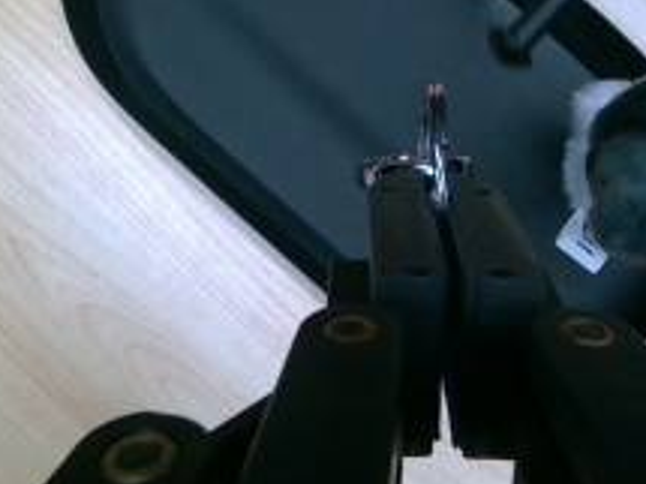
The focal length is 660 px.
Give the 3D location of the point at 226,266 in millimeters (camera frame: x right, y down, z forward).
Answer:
(-43, 10, 304)

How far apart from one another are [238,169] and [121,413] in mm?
129

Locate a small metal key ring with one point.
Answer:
(431, 139)

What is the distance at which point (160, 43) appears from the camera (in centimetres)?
29.5

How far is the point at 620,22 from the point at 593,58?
22 mm

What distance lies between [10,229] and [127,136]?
7.3 cm

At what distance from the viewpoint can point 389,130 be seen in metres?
0.283

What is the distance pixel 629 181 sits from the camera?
0.130m

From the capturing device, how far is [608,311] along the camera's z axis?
0.276 meters

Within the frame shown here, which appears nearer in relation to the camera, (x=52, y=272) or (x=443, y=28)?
(x=443, y=28)

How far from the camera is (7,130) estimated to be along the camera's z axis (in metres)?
0.314

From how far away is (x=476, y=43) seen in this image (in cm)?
27.1

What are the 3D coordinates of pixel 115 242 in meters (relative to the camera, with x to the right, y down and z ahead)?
(-0.095, -0.001, 0.312)

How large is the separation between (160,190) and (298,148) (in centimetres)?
6.7

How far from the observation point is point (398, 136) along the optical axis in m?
0.282

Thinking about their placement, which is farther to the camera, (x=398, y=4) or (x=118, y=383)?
(x=118, y=383)

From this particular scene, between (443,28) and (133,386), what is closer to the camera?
(443,28)

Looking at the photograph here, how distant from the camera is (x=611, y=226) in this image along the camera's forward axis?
0.428 feet
